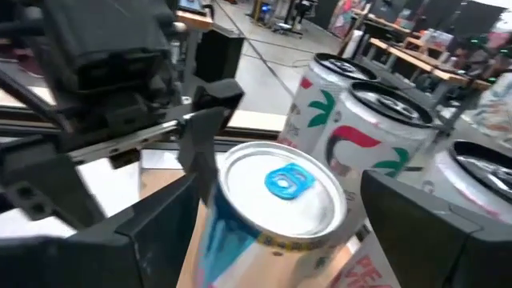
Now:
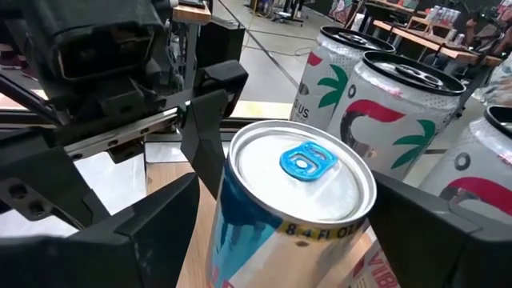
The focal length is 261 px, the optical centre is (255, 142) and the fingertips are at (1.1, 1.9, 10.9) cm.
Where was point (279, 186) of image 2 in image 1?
[261, 202]
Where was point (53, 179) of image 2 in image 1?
[59, 184]
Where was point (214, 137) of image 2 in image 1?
[208, 150]
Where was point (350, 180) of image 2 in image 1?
[324, 200]
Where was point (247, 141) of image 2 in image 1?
[237, 159]
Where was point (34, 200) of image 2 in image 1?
[39, 202]
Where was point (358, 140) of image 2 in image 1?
[340, 161]
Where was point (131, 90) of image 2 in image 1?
[135, 105]
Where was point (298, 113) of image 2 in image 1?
[289, 131]
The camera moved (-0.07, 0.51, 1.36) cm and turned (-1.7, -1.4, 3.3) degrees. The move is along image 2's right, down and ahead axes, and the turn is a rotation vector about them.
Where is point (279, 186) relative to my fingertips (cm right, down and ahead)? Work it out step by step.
In image 1: (261, 202)
Lens distortion: small
With the camera's turn undone = (261, 202) rotated by (1.7, 1.4, -3.3) degrees = (271, 193)
Shift in x = 271 − 279 = -8 px, too small to triangulate
Depth by eye ≈ 8.2 cm
Right of the camera = (x − centre x) × depth ÷ focal length = (279 − 255) × 8.2 ÷ 261 = 0.8 cm
Down from the camera = (y − centre y) × depth ÷ focal length = (186 − 142) × 8.2 ÷ 261 = 1.4 cm
From the fingertips = (right, down, depth) − fingertips = (0.8, 1.4, 8.2) − (1.1, 1.9, 10.9) = (-0.3, -0.5, -2.7) cm
Between the fingers? maybe
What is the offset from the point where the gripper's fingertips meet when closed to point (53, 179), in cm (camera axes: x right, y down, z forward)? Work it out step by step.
In image 1: (59, 184)
Lens distortion: small
With the camera's turn undone = (59, 184) rotated by (1.7, 1.4, -3.3) degrees = (72, 186)
Shift in x = 72 − 53 = 19 px
Pixels from centre = 72 − 255 = -183 px
Depth = (focal length × move right − pixels from centre × move ahead) ÷ shift = (261 × (-0.07) − (-183) × 1.36) ÷ 19 = (-18.27 − (-248.88)) ÷ 19 = 230.61 ÷ 19 = 12.1 cm
Right of the camera ≈ -9.5 cm
Down from the camera ≈ 1.7 cm
From the fingertips = (right, down, depth) − fingertips = (-9.5, 1.7, 12.1) − (1.1, 1.9, 10.9) = (-10.6, -0.2, 1.2) cm
Between the fingers? no
